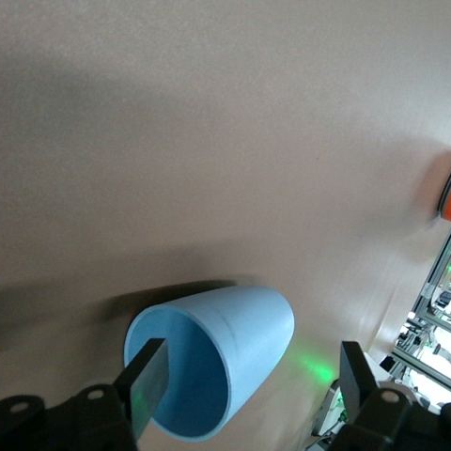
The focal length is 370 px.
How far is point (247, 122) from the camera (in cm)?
22.7
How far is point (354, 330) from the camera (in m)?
0.72
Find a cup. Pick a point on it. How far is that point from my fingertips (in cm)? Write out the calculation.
Where the fingertips would meet: at (254, 367), depth ≈ 16.4 cm
Cup: at (241, 343), depth ≈ 19.9 cm
Ahead = object depth - fingertip depth = 19.9 - 16.4 = 3.5 cm
Right of the fingertips ≈ -0.9 cm
Down from the fingertips ≈ 0.0 cm
Distance = √(ahead² + right² + down²) = √(3.5² + (-0.9)² + 0.0²) = 3.6 cm
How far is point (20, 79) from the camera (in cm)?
12.5
